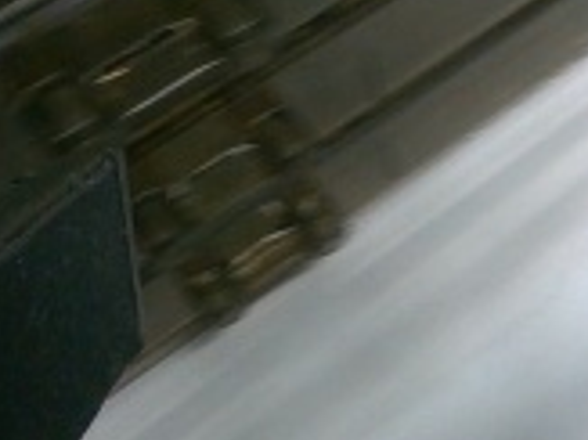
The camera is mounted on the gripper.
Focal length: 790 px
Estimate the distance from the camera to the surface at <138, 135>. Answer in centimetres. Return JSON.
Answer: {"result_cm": 12.7}
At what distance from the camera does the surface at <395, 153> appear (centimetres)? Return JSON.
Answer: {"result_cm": 18.0}
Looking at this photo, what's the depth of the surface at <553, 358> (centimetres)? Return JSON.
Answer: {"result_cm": 16.9}
